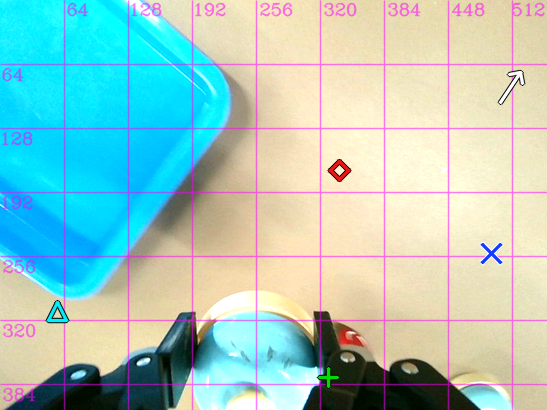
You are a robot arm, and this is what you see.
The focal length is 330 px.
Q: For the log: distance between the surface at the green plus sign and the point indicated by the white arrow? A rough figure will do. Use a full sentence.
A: The distance from the surface at the green plus sign to the point indicated by the white arrow is 304 millimetres.
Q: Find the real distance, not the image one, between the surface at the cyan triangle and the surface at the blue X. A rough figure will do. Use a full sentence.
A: The straight-line distance between the surface at the cyan triangle and the surface at the blue X is 450 millimetres.
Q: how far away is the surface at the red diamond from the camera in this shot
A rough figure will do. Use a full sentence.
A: Looking through the camera, the surface at the red diamond is about 301 millimetres away.
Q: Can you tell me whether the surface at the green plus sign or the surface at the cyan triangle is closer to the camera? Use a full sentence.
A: Between the surface at the green plus sign and the surface at the cyan triangle, the one more in the foreground is the surface at the green plus sign.
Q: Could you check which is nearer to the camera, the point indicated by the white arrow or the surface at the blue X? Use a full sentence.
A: Of the point indicated by the white arrow and the surface at the blue X, the lower depth value goes to the point indicated by the white arrow.
